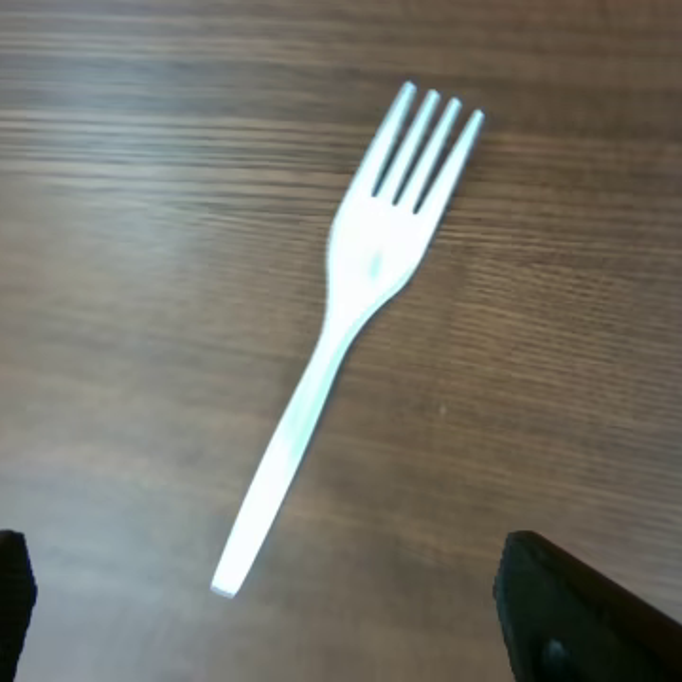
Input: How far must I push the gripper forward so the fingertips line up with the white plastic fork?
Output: 4.1 inches.
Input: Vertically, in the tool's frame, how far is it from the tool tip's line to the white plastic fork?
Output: It's 1.1 inches up.
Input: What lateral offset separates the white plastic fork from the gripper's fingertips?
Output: Estimate: 1.4 inches to the right.
